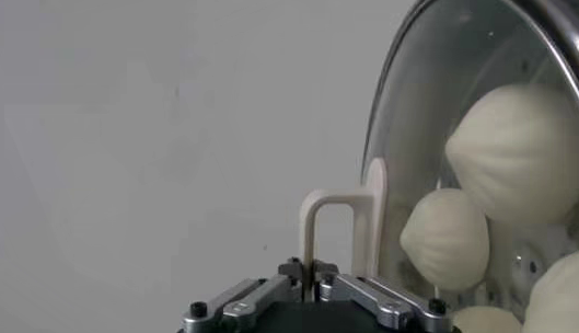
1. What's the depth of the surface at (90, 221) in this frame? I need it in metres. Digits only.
0.550
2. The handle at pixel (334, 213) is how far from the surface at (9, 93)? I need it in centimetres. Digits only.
52.1
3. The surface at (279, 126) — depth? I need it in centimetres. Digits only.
53.8
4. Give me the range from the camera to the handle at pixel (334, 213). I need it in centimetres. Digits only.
55.0
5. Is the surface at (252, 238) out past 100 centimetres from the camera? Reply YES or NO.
NO
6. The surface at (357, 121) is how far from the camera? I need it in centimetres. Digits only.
53.9
